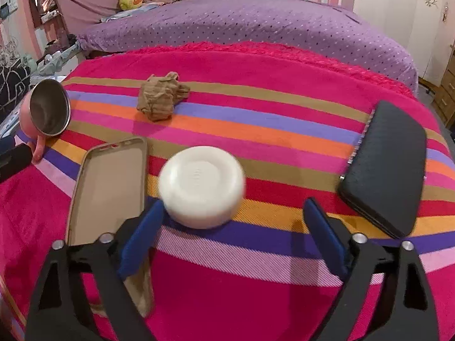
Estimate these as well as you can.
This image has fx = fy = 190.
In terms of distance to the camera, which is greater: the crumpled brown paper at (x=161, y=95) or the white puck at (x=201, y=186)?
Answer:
Probably the crumpled brown paper.
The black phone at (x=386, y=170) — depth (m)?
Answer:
I'd estimate 0.118 metres.
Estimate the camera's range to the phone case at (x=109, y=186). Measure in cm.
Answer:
About 13.3 centimetres.
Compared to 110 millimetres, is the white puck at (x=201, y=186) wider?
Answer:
No.
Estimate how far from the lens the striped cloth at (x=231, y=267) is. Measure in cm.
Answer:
It's about 9.7 centimetres away.
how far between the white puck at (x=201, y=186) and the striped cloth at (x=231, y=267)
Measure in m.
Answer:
Best guess: 0.053 metres.
